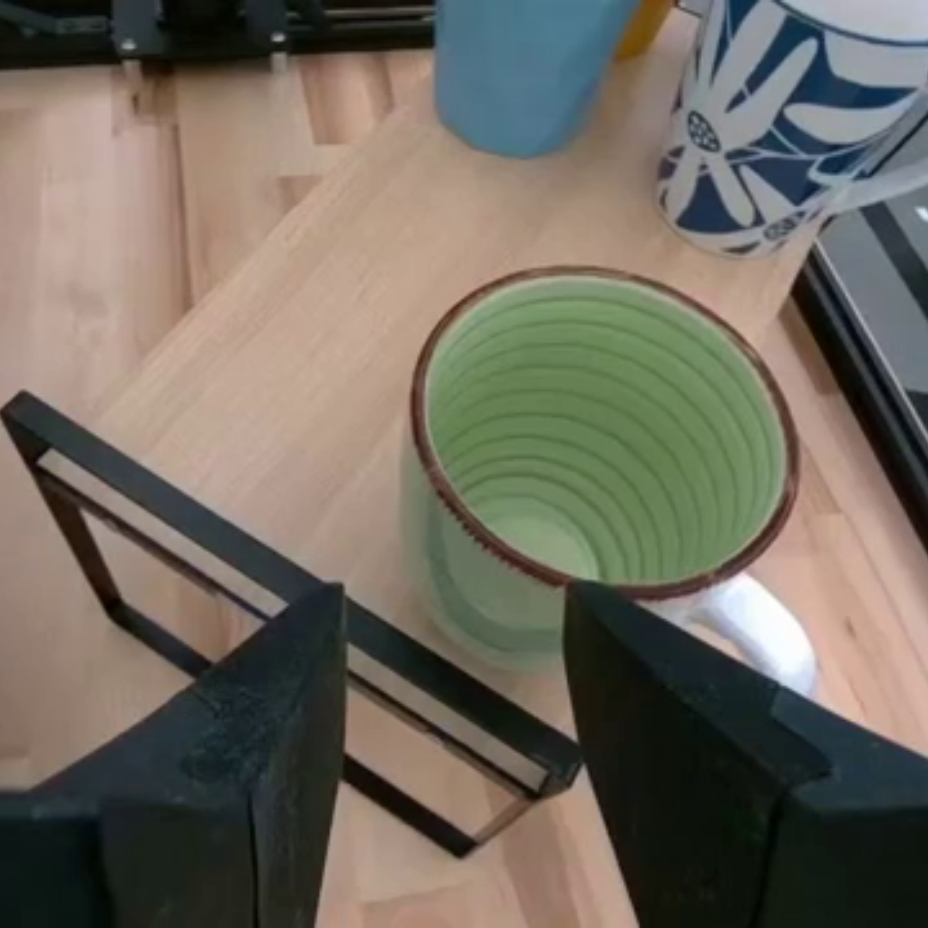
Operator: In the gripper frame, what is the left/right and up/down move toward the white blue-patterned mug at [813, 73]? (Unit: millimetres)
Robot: 134mm right / 82mm up
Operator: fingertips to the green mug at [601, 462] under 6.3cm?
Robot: no
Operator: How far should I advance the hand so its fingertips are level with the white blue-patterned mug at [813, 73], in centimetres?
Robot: ~21.3cm
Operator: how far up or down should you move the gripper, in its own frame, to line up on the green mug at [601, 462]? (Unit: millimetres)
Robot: 29mm down
